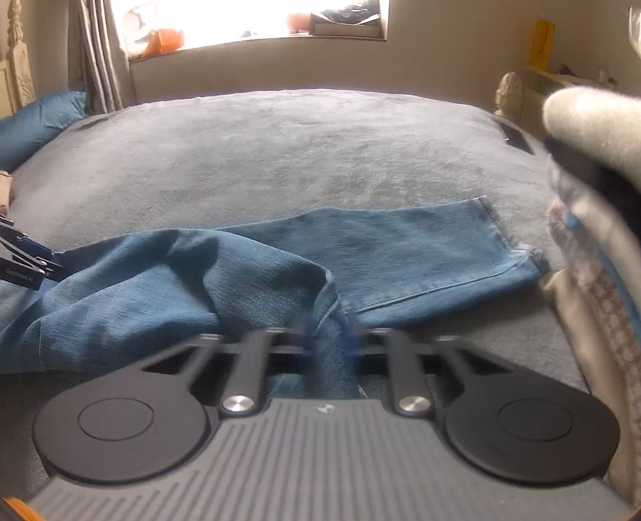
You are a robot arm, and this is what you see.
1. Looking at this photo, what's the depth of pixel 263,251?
around 18.2cm
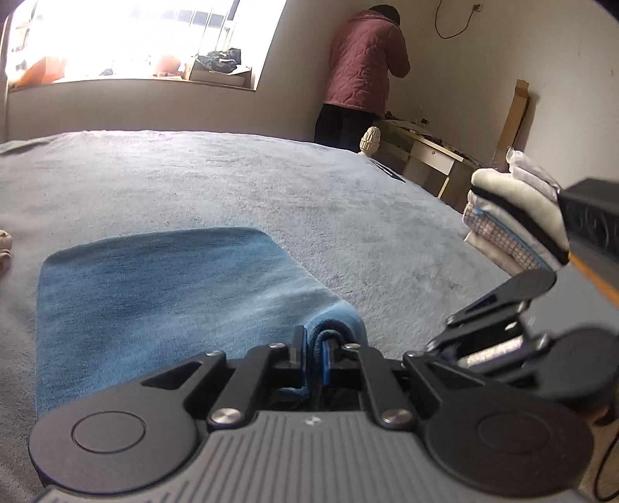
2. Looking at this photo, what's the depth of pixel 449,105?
around 158.7cm
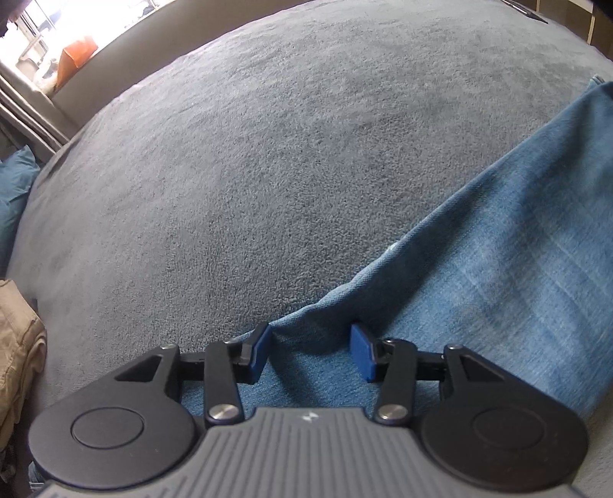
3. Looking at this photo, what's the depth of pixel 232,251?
around 20.2cm
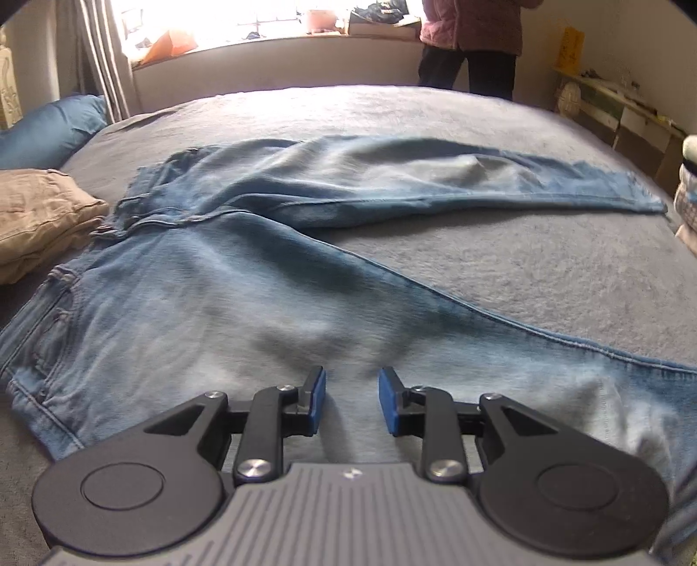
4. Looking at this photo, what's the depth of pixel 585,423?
around 15.2cm
